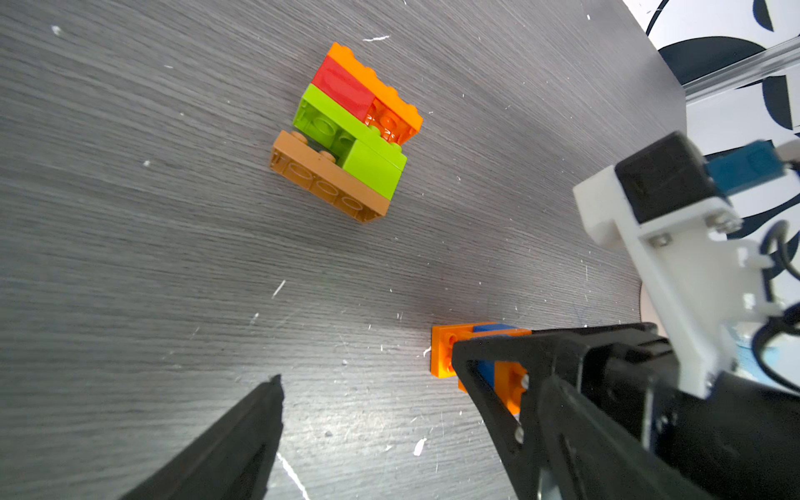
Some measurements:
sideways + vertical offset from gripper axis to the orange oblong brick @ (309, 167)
left by 47 millimetres; up by 56 millimetres
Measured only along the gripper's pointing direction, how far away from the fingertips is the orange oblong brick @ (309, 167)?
77 millimetres
